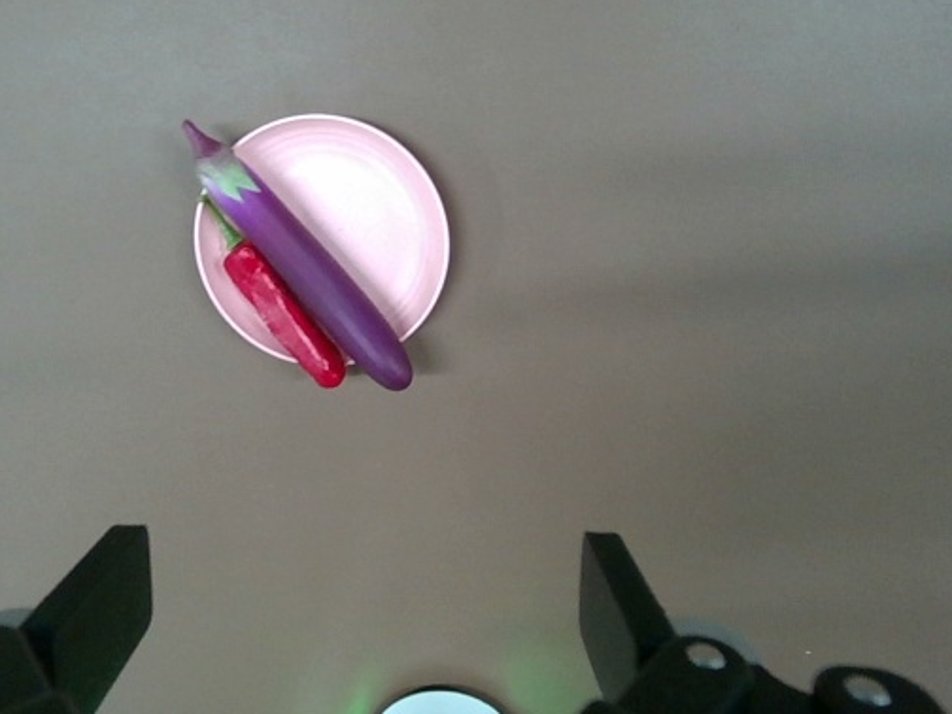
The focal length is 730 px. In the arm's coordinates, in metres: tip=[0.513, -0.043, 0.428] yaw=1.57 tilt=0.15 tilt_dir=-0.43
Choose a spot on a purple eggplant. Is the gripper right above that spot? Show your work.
Purple eggplant: pixel (340, 308)
Going straight down, the gripper lands at: (432, 257)
Error right in the image: about -0.067 m
Error up in the image: about -0.030 m
Image right, in the arm's axes = (cos(yaw), sin(yaw)) = (cos(1.57), sin(1.57)) = (0.001, 1.000)
Image up, in the arm's axes = (-sin(yaw), cos(yaw)) = (-1.000, 0.001)
Move = error right * image right + error up * image up = -0.067 * (0.001, 1.000) + (-0.030) * (-1.000, 0.001) = (0.030, -0.067) m
New position = tip + move = (0.513, -0.043) + (0.030, -0.067) = (0.543, -0.110) m
Length of the move = sqrt(0.030^2 + (-0.067)^2) = 0.073 m
Lined up (within 0.02 m)? 0.073 >= 0.02, so no
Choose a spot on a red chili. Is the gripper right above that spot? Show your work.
Red chili: pixel (248, 271)
Going straight down, the gripper lands at: (432, 257)
Error right in the image: about -0.140 m
Error up in the image: about -0.005 m
Image right, in the arm's axes = (cos(yaw), sin(yaw)) = (cos(1.57), sin(1.57)) = (0.001, 1.000)
Image up, in the arm's axes = (-sin(yaw), cos(yaw)) = (-1.000, 0.001)
Move = error right * image right + error up * image up = -0.140 * (0.001, 1.000) + (-0.005) * (-1.000, 0.001) = (0.005, -0.140) m
New position = tip + move = (0.513, -0.043) + (0.005, -0.140) = (0.518, -0.183) m
Length of the move = sqrt(0.005^2 + (-0.140)^2) = 0.140 m
Lined up (within 0.02 m)? 0.140 >= 0.02, so no
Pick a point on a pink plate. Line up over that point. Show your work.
Pink plate: pixel (354, 186)
Going straight down, the gripper lands at: (432, 257)
Error right in the image: about -0.061 m
Error up in the image: about 0.056 m
Image right, in the arm's axes = (cos(yaw), sin(yaw)) = (cos(1.57), sin(1.57)) = (0.001, 1.000)
Image up, in the arm's axes = (-sin(yaw), cos(yaw)) = (-1.000, 0.001)
Move = error right * image right + error up * image up = -0.061 * (0.001, 1.000) + 0.056 * (-1.000, 0.001) = (-0.056, -0.061) m
New position = tip + move = (0.513, -0.043) + (-0.056, -0.061) = (0.457, -0.104) m
Length of the move = sqrt((-0.056)^2 + (-0.061)^2) = 0.083 m
Lined up before moving (within 0.02 m)? 0.083 >= 0.02, so no
